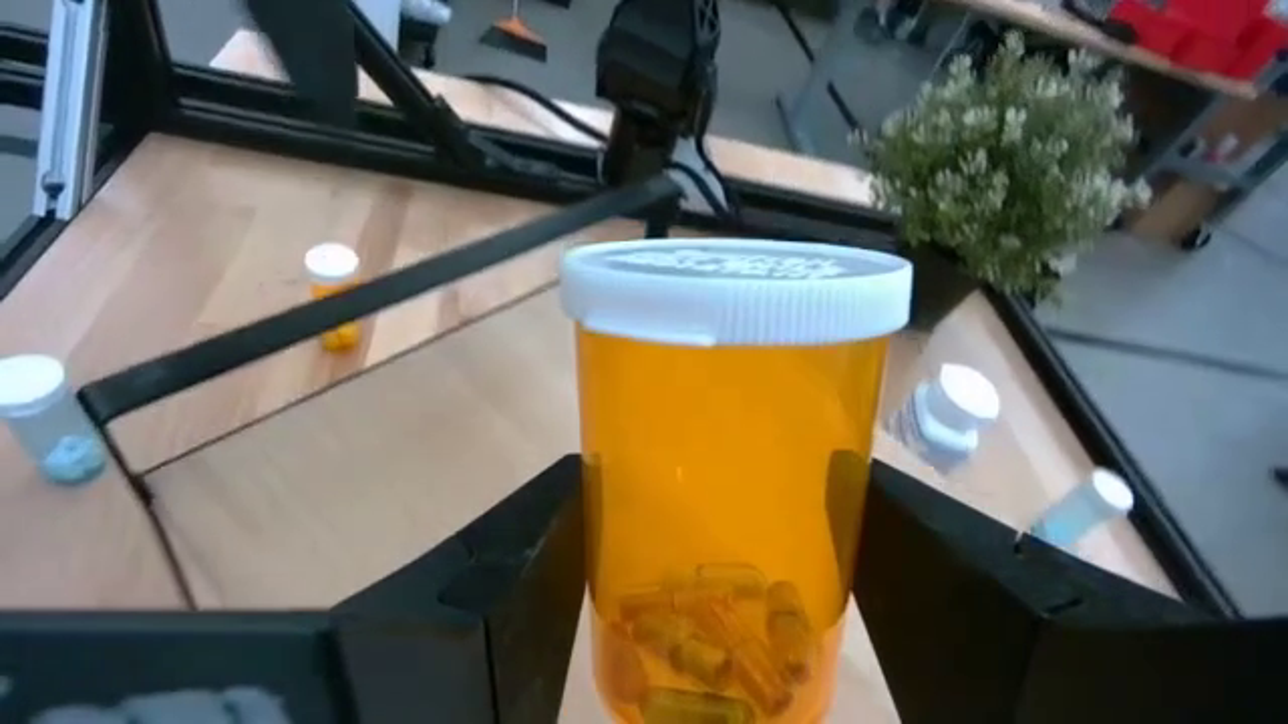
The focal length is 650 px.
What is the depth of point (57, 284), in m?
0.357
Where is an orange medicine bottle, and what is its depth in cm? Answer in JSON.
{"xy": [729, 493], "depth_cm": 7.8}
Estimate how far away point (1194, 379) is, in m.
2.314
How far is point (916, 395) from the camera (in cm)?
40.6
